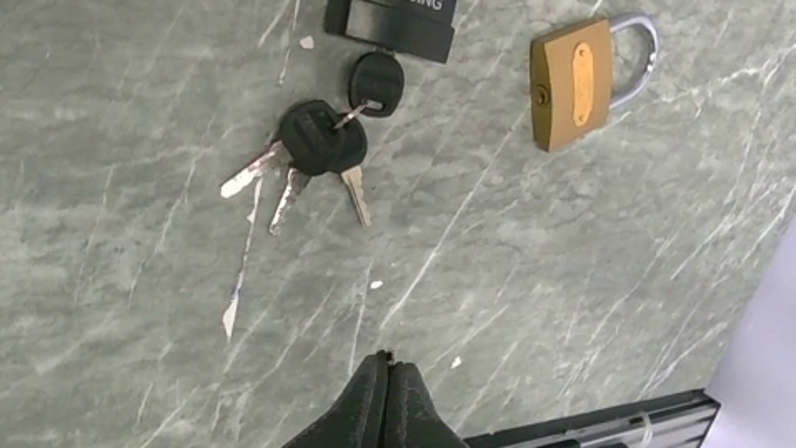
**Moving a pointer rightward across the image, is the brass padlock located at [573, 60] reached after the black padlock located at [392, 2]?**
Yes

**After rotating this photo by 360 degrees, is the brass padlock located at [573, 60] to the left or right of the key located at [377, 80]?**
Right

